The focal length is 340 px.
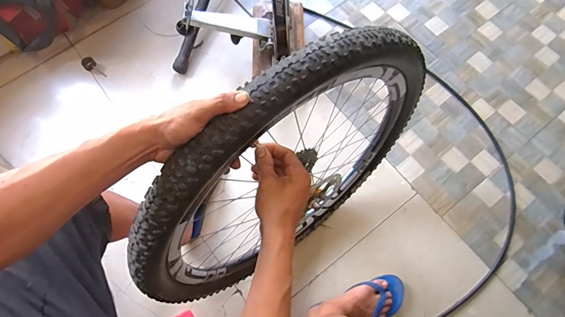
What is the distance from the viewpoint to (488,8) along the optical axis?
1.259 meters

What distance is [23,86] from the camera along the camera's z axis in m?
1.236

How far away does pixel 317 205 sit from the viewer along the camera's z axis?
2.269 feet

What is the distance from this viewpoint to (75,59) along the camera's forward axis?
1.255 m

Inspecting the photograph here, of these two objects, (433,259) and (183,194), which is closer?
(183,194)

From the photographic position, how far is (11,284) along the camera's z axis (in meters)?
0.473

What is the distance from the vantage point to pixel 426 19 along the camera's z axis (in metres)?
1.258

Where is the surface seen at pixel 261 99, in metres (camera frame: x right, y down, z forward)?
(-0.024, -0.070, 0.408)

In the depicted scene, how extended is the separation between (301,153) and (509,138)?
31.89 inches

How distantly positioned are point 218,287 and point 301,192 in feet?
1.511

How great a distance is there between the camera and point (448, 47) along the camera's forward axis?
1221 mm

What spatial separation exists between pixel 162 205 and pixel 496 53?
125.5cm

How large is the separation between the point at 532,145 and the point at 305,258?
0.807 metres

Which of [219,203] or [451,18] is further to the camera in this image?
[451,18]

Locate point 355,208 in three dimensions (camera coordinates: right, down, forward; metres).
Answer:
(0.224, 0.153, 1.053)

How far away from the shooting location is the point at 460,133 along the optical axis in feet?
3.632

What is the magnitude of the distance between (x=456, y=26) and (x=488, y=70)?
202mm

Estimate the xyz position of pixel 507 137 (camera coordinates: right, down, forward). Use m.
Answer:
(0.727, -0.068, 1.110)

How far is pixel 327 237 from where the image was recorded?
3.372 feet

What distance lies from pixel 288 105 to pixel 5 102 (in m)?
1.279

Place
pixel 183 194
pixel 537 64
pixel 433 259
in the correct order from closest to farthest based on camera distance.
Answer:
pixel 183 194 < pixel 433 259 < pixel 537 64

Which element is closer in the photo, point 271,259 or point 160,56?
point 271,259

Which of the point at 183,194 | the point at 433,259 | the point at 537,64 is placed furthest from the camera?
the point at 537,64
